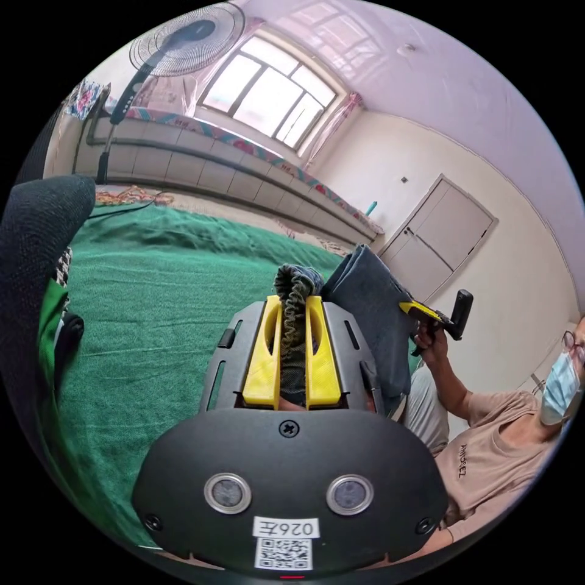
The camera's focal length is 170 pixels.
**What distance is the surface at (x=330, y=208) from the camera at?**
~220.5 cm.

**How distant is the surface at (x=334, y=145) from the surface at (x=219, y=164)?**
~414.9 cm.

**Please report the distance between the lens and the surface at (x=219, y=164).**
~113.7 cm.

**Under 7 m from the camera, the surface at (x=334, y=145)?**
Yes.

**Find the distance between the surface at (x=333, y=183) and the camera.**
~381.2 cm.

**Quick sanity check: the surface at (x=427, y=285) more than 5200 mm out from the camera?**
No.

